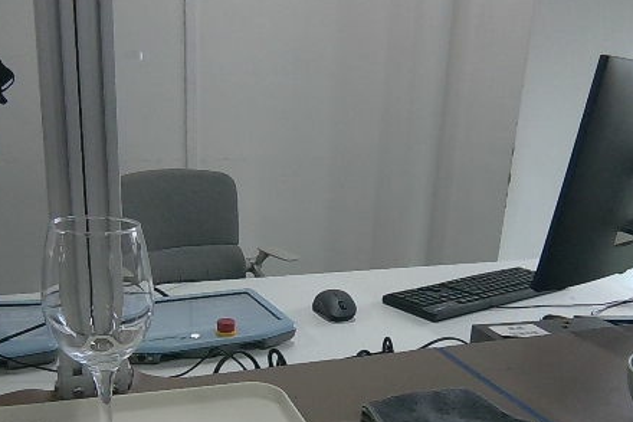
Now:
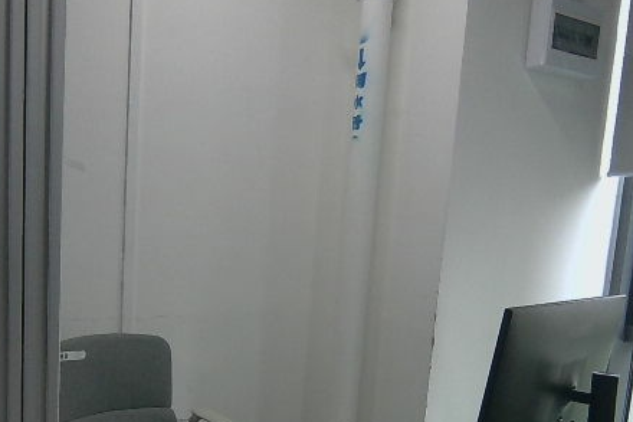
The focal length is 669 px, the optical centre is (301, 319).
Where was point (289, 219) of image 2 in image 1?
[358, 54]
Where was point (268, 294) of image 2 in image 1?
[335, 137]
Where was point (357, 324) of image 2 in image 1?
[428, 165]
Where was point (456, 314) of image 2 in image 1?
[536, 148]
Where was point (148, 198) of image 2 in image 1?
[210, 29]
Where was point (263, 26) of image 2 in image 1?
out of view
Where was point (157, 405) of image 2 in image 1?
[225, 242]
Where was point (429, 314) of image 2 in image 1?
[506, 148]
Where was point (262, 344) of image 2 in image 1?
[329, 190]
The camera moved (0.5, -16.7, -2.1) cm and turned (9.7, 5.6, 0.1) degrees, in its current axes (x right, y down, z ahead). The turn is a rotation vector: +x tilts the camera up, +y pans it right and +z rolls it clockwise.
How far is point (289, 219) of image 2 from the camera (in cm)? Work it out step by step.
Match in image 1: (358, 54)
Lens distortion: small
Without the rotation = (358, 54) rotated by (-9.7, -5.6, -0.1) degrees = (291, 179)
Disparity in y = 179 − 219 = -40 px
Pixels from centre = 179 − 319 = -140 px
Depth = (focal length × move down − pixels from centre × move ahead) / disparity = (669 × (-16.7) − (-140) × (-2.1)) / (-40) = (-11172.3 − 294) / (-40) = -11466.3 / (-40) = 286.7 cm
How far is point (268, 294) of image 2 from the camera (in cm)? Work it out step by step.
Match in image 1: (335, 137)
Lens distortion: small
Without the rotation = (335, 137) rotated by (-9.7, -5.6, -0.1) degrees = (269, 254)
Disparity in y = 254 − 294 = -40 px
Pixels from centre = 254 − 319 = -65 px
Depth = (focal length × move down − pixels from centre × move ahead) / disparity = (669 × (-16.7) − (-65) × (-2.1)) / (-40) = (-11172.3 − 136.5) / (-40) = -11308.8 / (-40) = 282.7 cm
